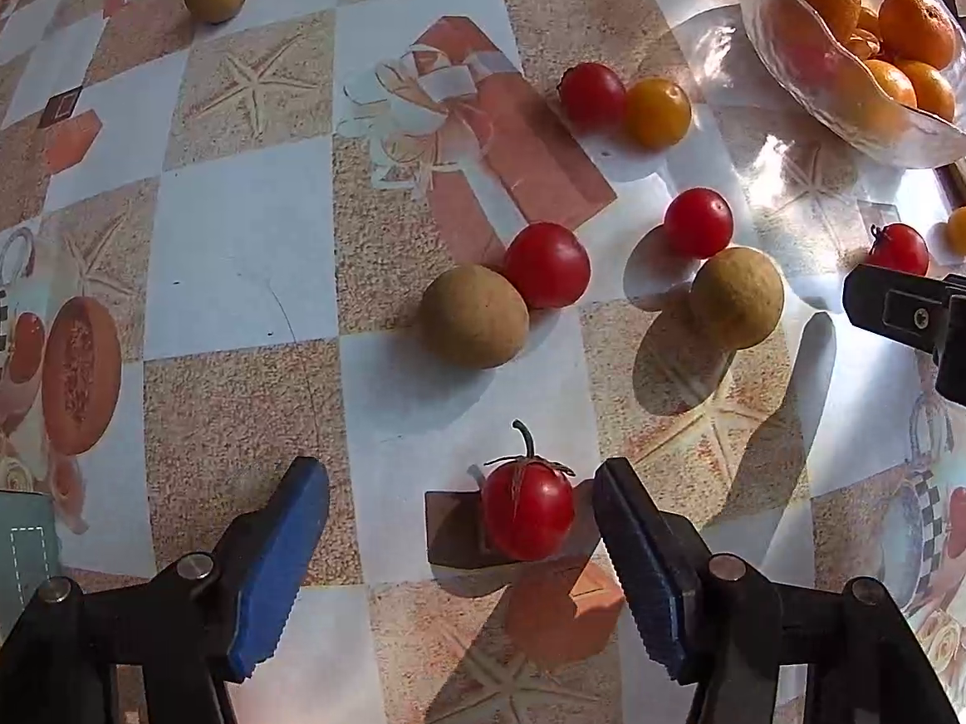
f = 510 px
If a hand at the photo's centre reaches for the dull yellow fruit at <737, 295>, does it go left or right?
Right.

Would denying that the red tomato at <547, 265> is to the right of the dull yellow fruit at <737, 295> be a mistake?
No.

